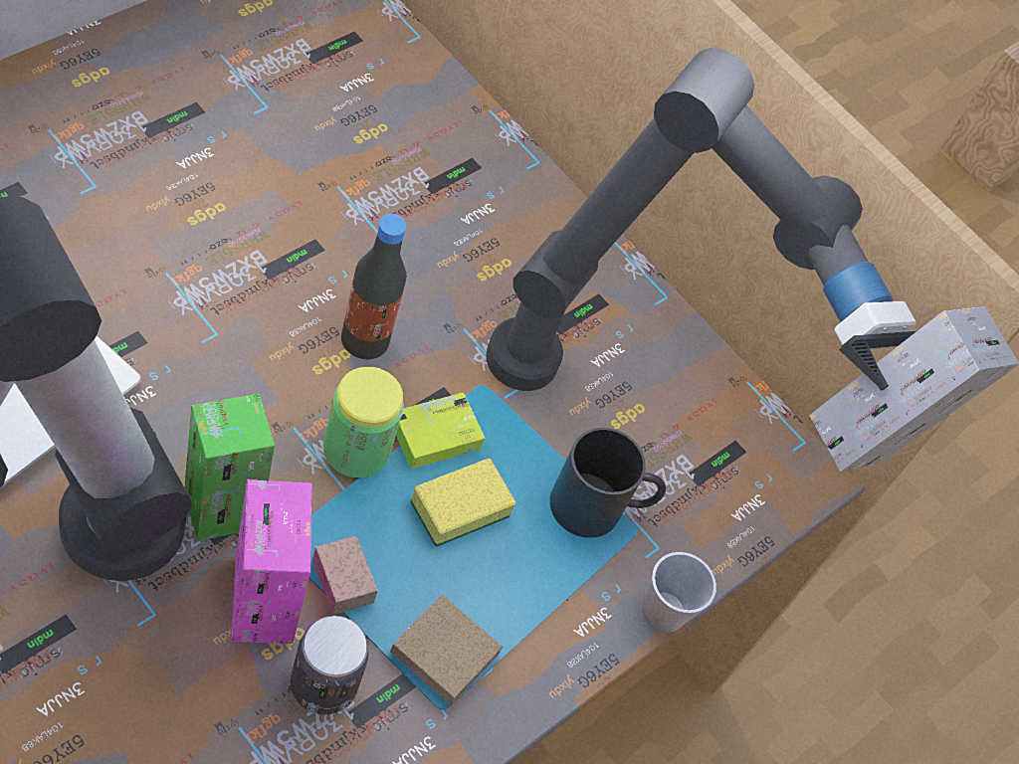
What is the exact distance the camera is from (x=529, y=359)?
196.9cm

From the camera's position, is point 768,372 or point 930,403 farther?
point 768,372

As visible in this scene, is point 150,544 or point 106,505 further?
point 150,544

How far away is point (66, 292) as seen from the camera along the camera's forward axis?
1.284 m

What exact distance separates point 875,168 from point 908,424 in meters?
0.333

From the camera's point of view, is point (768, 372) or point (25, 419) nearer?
point (25, 419)

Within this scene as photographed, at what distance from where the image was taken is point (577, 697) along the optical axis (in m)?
1.794

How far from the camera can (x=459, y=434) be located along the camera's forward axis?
1.909 m

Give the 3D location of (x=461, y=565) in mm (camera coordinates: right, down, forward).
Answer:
(-55, 209, 1848)

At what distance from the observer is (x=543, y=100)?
7.353ft

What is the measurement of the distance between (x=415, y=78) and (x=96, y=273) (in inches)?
21.45

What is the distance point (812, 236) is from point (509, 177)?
22.60 inches

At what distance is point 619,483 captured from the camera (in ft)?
6.301

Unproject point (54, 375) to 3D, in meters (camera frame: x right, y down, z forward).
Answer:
(-0.390, -0.006, 1.390)

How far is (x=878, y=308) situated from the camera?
167.6 centimetres

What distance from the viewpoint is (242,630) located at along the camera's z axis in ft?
5.636

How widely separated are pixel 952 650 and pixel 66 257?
193.8 centimetres

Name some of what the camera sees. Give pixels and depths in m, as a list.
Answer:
- mug (605,472): 1.929 m
- jar (329,665): 1.641 m
